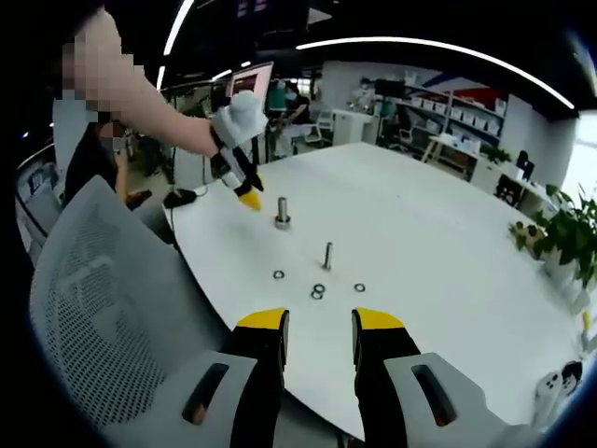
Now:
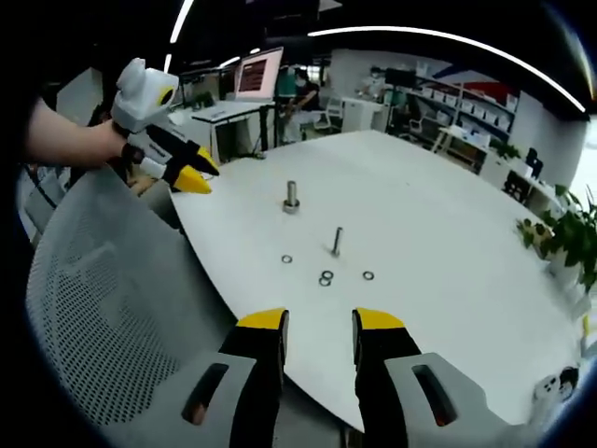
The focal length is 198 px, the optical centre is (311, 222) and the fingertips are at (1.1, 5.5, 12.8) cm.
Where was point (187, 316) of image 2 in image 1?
[183, 330]
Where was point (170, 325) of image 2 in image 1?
[166, 338]
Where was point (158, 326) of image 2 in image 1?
[155, 338]
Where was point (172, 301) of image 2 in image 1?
[168, 315]
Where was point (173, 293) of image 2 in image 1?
[169, 307]
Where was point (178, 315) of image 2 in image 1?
[174, 328]
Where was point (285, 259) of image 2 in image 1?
[277, 275]
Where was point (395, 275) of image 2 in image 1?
[387, 286]
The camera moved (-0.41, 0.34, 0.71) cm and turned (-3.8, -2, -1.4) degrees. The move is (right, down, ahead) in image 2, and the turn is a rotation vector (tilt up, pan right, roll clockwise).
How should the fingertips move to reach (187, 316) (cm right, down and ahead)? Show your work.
In image 1: (183, 330)
Lens distortion: too large to triangulate
Depth by eye ≈ 22.4 cm
Right of the camera ≈ -18.2 cm
Down from the camera ≈ 13.9 cm
From the fingertips = (right, down, depth) − fingertips = (-18.2, 13.9, 22.4) − (1.1, 5.5, 12.8) = (-19.3, 8.4, 9.6) cm
If I closed now, would that point be between the fingertips? no
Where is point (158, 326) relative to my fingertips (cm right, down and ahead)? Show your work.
In image 1: (155, 338)
Lens distortion: too large to triangulate
Depth by eye ≈ 18.9 cm
Right of the camera ≈ -22.2 cm
Down from the camera ≈ 15.0 cm
From the fingertips = (right, down, depth) − fingertips = (-22.2, 15.0, 18.9) − (1.1, 5.5, 12.8) = (-23.3, 9.5, 6.1) cm
If I closed now, would that point be between the fingertips? no
